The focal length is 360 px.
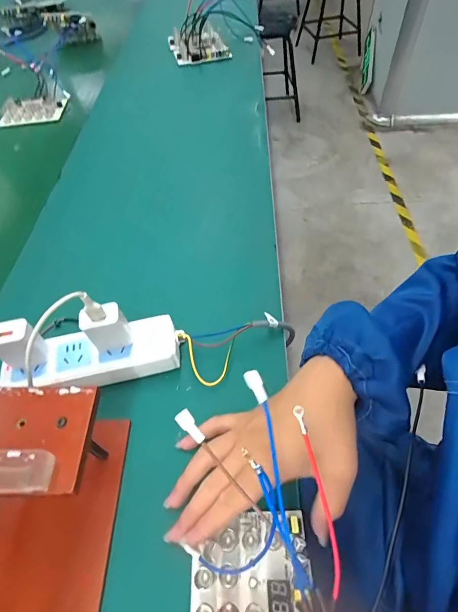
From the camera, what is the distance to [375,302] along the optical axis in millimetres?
1360

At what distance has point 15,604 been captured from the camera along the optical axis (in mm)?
270

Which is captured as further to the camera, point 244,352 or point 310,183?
point 310,183

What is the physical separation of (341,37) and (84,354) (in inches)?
108.08

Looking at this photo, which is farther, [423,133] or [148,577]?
[423,133]

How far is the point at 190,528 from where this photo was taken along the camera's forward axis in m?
0.274

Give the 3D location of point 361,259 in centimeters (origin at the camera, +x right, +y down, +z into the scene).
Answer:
(51.5, -18.1, 139.2)

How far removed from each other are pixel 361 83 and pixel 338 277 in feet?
4.868

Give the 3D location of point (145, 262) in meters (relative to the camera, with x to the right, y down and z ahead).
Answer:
(-0.216, -0.113, 0.922)

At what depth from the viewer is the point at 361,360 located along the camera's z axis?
0.277 m

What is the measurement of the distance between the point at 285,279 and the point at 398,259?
1.463 ft

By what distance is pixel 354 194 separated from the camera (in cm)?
160.1

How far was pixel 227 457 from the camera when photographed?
290 millimetres

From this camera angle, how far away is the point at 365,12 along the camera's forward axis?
202.4cm

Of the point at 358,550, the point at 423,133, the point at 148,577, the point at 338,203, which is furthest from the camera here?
the point at 423,133

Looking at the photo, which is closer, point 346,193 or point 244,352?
point 244,352

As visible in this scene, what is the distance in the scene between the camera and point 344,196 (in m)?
1.601

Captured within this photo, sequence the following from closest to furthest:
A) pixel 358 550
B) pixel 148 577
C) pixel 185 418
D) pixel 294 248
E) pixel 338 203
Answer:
pixel 185 418
pixel 148 577
pixel 358 550
pixel 294 248
pixel 338 203

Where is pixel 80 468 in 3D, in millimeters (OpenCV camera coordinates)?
(-98, 107, 237)

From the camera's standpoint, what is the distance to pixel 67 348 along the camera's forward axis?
0.359 meters

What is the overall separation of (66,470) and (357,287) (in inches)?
50.97

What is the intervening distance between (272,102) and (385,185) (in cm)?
76.5

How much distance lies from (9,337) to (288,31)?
1894mm
